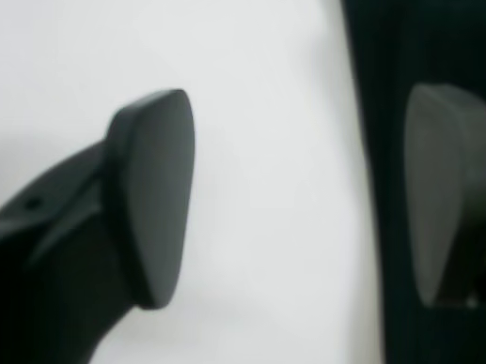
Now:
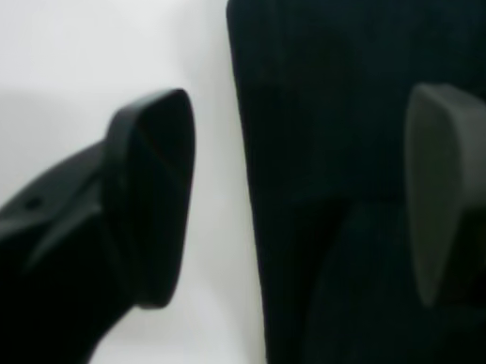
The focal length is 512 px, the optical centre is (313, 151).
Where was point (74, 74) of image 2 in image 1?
out of view
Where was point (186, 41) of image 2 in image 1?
out of view
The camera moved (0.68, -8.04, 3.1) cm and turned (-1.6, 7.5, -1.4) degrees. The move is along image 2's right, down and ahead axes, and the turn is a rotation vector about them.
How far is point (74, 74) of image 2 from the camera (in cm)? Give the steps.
Match in image 1: out of view, so can't triangulate
Estimated depth ~ 19.6 cm
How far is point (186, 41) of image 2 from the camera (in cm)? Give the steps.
Match in image 1: out of view, so can't triangulate
Estimated depth ~ 18.5 cm
